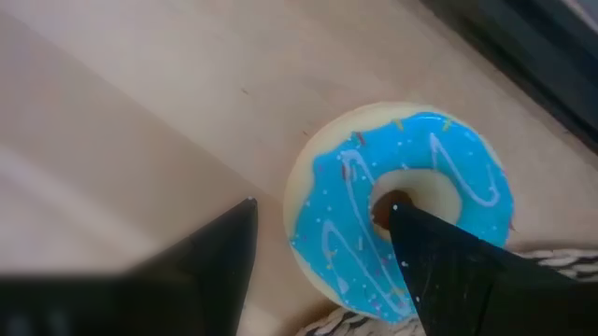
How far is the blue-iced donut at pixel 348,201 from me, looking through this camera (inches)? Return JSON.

{"value_in": 4.1}

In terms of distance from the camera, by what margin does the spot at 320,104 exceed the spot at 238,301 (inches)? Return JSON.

{"value_in": 1.7}

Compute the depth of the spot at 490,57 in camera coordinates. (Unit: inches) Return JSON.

{"value_in": 4.9}

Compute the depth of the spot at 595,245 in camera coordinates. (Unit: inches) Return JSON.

{"value_in": 5.6}

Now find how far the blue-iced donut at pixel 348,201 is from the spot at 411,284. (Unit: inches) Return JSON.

{"value_in": 1.3}

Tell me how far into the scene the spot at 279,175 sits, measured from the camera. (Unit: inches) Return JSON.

{"value_in": 5.1}

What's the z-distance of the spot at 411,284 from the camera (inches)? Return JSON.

{"value_in": 3.5}

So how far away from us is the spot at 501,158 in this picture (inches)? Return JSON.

{"value_in": 5.3}

